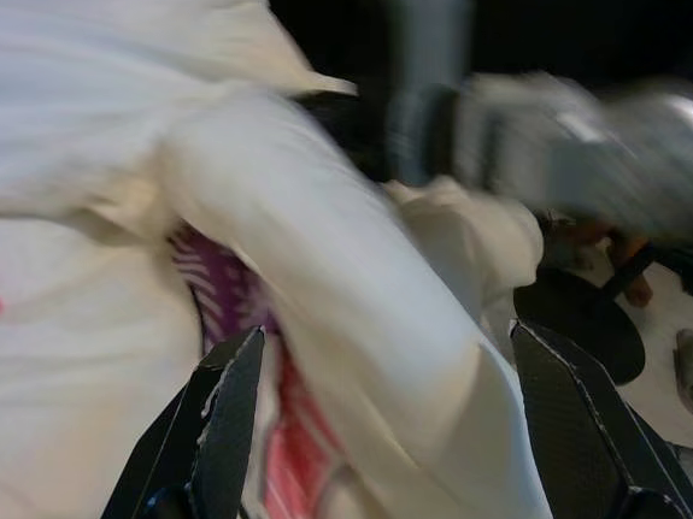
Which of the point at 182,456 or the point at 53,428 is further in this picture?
the point at 53,428

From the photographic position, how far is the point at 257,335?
109 millimetres

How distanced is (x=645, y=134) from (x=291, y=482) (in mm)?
166

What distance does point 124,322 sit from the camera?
20.2 centimetres

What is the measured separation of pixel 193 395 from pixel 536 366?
6.6 centimetres

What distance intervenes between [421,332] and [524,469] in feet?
0.12

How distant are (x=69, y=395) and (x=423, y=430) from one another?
0.13 m

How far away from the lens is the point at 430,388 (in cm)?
11.8

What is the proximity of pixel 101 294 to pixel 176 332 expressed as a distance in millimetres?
37

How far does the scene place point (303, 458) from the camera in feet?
0.58

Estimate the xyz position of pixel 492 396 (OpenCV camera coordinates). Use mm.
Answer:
(33, 31, 113)

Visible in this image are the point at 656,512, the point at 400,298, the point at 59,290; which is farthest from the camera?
the point at 59,290

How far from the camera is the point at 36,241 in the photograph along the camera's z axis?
0.22m

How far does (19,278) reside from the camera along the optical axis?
8.09 inches

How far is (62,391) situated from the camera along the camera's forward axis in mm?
173

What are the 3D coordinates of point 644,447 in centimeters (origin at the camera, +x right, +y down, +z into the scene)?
(4.4, 2.8, 7.3)

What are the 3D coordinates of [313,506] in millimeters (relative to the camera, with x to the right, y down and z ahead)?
(-11, 83, 166)

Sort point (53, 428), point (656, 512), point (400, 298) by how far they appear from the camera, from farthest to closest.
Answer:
1. point (53, 428)
2. point (400, 298)
3. point (656, 512)

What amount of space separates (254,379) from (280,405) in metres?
0.09

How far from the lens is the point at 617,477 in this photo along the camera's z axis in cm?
6.9

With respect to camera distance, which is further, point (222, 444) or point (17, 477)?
point (17, 477)

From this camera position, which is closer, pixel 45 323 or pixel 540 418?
pixel 540 418

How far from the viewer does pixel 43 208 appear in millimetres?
237
